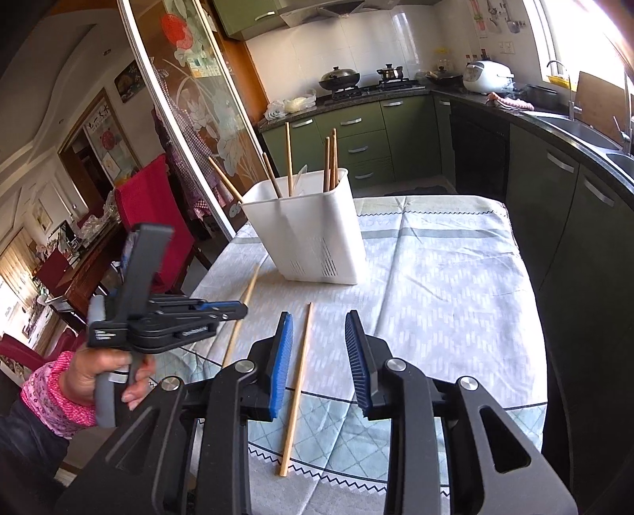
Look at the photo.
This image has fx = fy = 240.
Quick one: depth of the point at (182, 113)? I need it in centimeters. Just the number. 80.5
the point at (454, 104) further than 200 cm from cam No.
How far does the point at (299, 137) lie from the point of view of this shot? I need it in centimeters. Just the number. 158.6
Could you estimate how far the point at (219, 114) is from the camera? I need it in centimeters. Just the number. 110.4
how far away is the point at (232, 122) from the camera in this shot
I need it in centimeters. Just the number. 124.5
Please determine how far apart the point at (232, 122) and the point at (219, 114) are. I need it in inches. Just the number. 5.7
